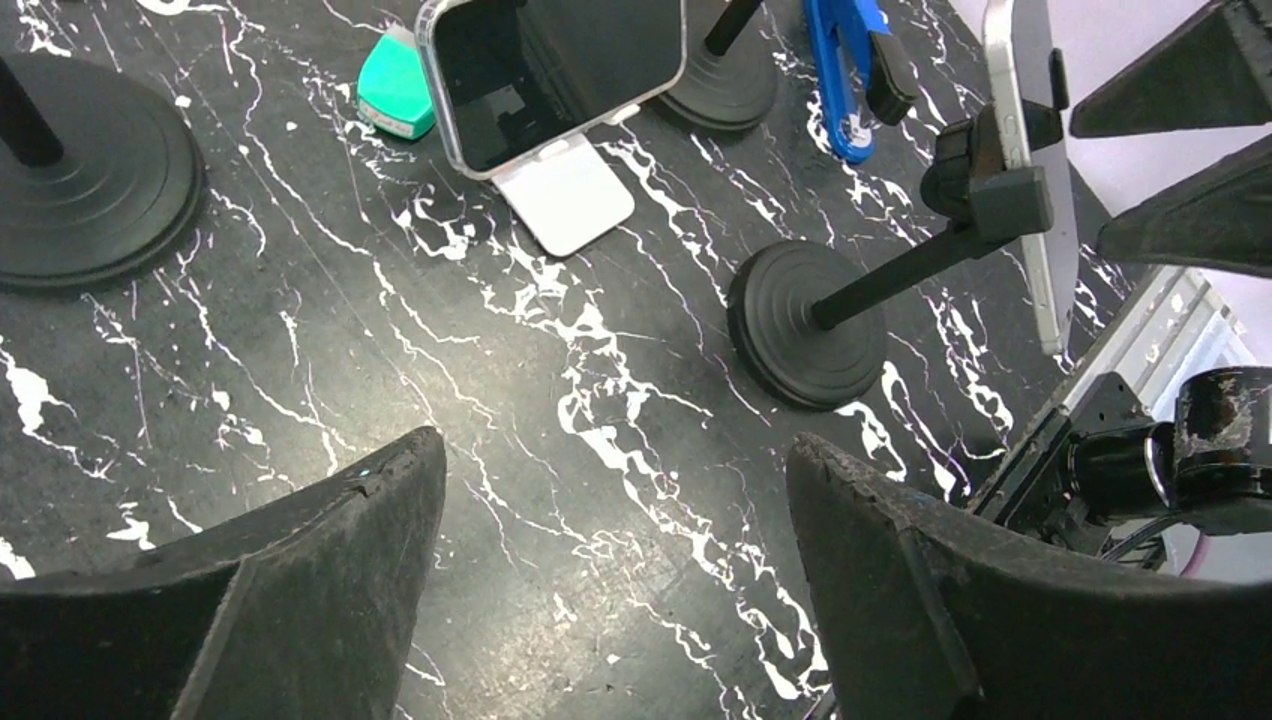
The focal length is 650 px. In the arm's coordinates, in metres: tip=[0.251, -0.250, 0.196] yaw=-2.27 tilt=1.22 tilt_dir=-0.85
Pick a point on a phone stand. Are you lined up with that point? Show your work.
Phone stand: at (567, 195)
Going straight down, the gripper lands at: (475, 513)
Gap right in the picture ≈ 0.038 m
Gap up in the picture ≈ 0.178 m
Picture right, in the arm's axes = (cos(yaw), sin(yaw)) = (cos(-2.27), sin(-2.27)) = (-0.644, -0.765)
Picture up, in the arm's axes = (-sin(yaw), cos(yaw)) = (0.765, -0.644)
Move = gap right × picture right + gap up × picture up = 0.038 × (-0.644, -0.765) + 0.178 × (0.765, -0.644) = (0.112, -0.144) m
Goal = tip + move = (0.251, -0.250) + (0.112, -0.144) = (0.363, -0.394) m
Distance to move = √(0.112² + (-0.144)²) = 0.182 m
Lined up (within 0.02 m)? 0.182 ≥ 0.02, so no
